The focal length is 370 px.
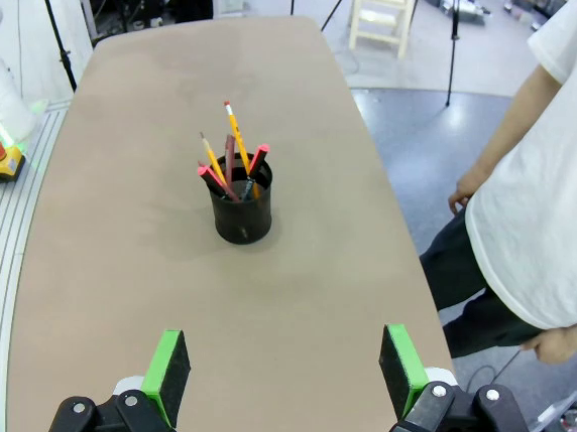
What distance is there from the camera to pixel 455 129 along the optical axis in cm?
217.2

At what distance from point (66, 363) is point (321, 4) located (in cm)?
355.4

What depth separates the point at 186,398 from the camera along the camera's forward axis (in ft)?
1.252

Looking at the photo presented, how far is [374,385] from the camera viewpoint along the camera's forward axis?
40.1 cm

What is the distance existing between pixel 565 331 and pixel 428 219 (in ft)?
4.002

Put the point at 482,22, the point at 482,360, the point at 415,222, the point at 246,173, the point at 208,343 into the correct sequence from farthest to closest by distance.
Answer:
the point at 482,22 → the point at 415,222 → the point at 482,360 → the point at 246,173 → the point at 208,343

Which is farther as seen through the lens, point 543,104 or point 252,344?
point 543,104

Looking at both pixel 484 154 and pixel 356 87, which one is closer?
pixel 484 154

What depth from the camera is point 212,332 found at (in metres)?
0.431

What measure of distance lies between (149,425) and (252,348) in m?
0.349

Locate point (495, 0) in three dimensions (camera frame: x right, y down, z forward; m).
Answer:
(3.032, -3.188, 4.086)

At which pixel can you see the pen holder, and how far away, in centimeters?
(243, 209), 44.1 centimeters

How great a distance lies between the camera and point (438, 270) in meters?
0.806

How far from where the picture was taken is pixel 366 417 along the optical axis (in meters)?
0.379

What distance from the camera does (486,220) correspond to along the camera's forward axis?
24.71 inches

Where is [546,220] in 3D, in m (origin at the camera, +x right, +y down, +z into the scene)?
(0.410, 0.001, 0.483)

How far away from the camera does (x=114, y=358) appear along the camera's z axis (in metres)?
0.400

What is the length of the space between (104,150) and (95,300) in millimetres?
292
